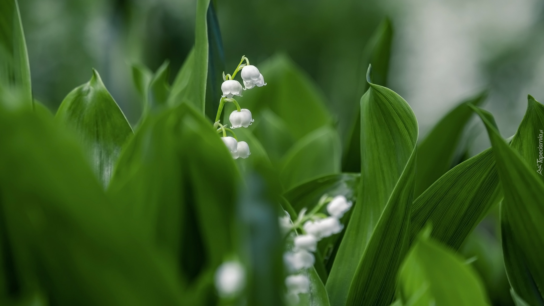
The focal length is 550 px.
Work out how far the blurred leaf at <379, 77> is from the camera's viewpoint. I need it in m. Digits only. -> 0.254
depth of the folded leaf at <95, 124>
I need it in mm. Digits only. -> 184
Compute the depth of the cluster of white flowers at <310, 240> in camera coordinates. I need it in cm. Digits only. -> 14.9
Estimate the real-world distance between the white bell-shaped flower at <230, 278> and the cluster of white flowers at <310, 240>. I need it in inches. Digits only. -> 1.3
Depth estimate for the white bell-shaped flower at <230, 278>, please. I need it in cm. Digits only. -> 12.3
